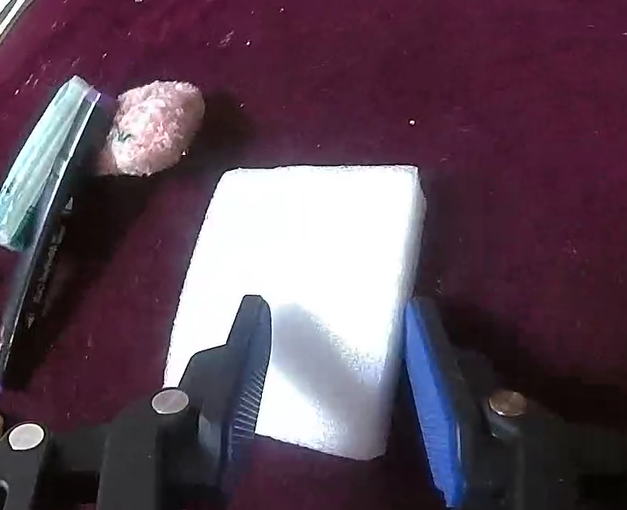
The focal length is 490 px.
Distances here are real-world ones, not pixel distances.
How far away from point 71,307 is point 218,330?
0.101m

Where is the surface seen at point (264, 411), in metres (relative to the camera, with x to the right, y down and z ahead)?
(-0.013, 0.042, 0.126)

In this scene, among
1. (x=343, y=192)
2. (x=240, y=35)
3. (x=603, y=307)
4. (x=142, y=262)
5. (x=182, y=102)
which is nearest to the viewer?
(x=603, y=307)

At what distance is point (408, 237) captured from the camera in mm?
124

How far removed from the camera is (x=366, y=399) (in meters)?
0.115

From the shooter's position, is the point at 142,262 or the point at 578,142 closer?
the point at 578,142

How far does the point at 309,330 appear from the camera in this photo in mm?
125

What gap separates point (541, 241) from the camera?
124mm

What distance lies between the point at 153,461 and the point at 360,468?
0.242ft

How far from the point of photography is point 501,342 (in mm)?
121

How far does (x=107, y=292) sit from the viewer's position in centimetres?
19.1

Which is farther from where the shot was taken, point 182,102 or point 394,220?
point 182,102

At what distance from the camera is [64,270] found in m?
0.209

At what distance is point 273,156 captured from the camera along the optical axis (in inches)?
6.95

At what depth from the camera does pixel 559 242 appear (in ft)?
0.399

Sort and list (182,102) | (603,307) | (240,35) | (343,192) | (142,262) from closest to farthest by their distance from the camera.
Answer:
(603,307)
(343,192)
(182,102)
(142,262)
(240,35)

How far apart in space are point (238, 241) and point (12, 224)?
0.104 metres

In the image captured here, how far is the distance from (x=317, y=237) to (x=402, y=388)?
0.047 m

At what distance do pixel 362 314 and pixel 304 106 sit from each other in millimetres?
93

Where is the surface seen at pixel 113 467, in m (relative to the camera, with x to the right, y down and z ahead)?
(-0.030, 0.033, 0.065)

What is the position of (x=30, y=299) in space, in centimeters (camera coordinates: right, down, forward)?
(-12.2, 2.3, 18.6)

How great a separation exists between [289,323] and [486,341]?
52 mm

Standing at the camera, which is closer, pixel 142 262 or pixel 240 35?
pixel 142 262
